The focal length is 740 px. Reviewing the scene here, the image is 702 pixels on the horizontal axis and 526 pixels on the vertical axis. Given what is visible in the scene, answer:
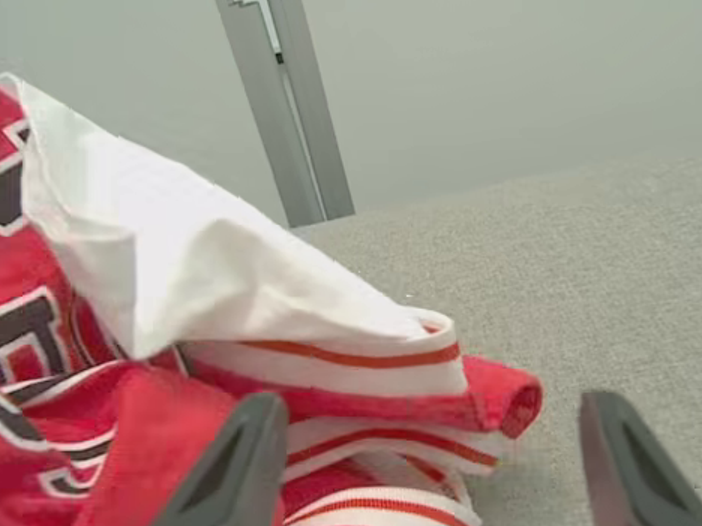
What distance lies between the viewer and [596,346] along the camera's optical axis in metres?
0.291

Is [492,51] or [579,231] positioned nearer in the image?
[579,231]

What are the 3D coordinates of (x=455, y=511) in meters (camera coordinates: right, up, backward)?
(0.027, -0.066, -0.188)

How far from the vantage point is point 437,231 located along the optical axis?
41.4cm

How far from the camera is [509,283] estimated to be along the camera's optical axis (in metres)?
0.347

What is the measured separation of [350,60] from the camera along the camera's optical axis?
70.5 cm

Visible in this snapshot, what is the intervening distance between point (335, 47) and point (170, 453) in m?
0.585

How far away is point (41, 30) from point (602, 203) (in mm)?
527

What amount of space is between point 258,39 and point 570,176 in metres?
0.354

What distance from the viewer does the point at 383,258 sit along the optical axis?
1.300 feet

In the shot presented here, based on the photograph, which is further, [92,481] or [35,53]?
[35,53]

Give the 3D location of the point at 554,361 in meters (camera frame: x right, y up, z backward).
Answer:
(0.081, -0.039, -0.288)

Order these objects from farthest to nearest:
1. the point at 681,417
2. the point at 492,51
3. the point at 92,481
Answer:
the point at 492,51 → the point at 681,417 → the point at 92,481

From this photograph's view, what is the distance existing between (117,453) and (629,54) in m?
0.648

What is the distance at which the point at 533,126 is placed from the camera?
2.367ft

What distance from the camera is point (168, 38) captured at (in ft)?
2.292

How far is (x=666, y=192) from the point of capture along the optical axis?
1.306 ft

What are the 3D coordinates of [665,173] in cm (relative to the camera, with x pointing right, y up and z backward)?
(18.1, 5.2, -42.3)

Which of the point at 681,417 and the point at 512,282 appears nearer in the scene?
the point at 681,417

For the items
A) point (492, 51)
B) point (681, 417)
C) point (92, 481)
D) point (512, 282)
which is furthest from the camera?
point (492, 51)

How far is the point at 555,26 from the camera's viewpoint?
2.215ft

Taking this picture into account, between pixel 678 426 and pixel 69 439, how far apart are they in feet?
0.634

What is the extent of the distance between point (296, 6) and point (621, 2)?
28.5 centimetres
